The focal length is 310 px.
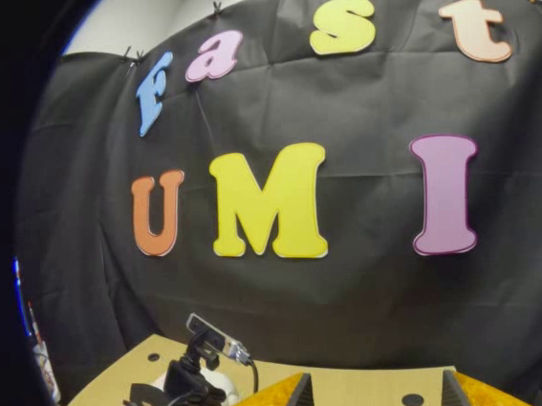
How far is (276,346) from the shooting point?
30.84 inches

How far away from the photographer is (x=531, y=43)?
0.546 meters

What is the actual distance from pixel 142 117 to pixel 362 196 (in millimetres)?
915

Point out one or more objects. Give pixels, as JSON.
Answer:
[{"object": "white suitcase", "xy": [226, 386]}]

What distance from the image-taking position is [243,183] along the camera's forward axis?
0.796 metres

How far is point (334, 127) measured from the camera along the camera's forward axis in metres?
0.722

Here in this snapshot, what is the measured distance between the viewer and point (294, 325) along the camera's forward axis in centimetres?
74.9

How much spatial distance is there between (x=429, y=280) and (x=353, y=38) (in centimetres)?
79.4

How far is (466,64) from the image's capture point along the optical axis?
62.1cm

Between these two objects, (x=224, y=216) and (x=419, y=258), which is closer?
(x=419, y=258)

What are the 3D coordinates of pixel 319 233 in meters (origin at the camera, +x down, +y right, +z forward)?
(0.083, 0.116, 0.710)

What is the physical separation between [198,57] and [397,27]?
0.655 meters

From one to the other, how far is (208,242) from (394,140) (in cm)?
58.8

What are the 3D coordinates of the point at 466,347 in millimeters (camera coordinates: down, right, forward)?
(446, 503, 594)

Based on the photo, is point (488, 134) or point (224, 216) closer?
point (488, 134)

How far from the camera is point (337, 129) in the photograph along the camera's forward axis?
0.718m

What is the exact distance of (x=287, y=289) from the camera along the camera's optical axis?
2.423 ft
